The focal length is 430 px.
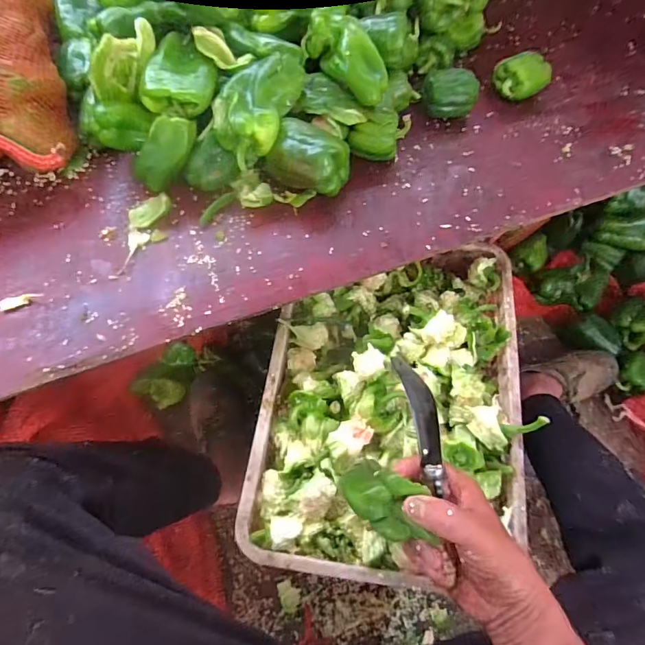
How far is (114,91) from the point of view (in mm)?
615

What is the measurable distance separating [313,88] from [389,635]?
887 mm

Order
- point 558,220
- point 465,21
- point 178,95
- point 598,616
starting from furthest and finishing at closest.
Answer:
point 558,220 > point 465,21 > point 178,95 > point 598,616

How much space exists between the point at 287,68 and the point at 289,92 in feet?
0.10

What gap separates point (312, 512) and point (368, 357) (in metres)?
0.21

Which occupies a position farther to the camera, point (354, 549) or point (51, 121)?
point (51, 121)

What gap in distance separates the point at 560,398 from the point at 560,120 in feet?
1.66

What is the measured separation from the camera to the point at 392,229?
25.57 inches

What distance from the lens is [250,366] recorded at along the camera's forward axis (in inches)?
34.67

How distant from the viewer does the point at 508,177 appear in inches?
27.59

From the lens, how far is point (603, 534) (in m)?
0.51

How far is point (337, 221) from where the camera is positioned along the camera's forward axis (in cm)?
65.2

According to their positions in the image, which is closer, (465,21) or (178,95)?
(178,95)

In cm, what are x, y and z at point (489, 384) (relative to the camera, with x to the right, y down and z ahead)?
(25.4, 9.4, 65.8)

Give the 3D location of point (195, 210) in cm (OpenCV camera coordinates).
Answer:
(-19.1, -16.8, 64.9)

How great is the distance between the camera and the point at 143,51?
0.61m

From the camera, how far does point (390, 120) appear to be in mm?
660

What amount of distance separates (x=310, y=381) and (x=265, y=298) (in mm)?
137

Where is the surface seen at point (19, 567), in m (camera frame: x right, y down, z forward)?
(-0.248, 0.201, 0.355)

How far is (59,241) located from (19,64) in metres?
0.23

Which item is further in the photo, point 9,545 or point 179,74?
point 179,74

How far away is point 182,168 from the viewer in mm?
619

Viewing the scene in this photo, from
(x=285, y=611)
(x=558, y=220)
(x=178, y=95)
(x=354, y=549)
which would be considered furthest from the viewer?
(x=558, y=220)
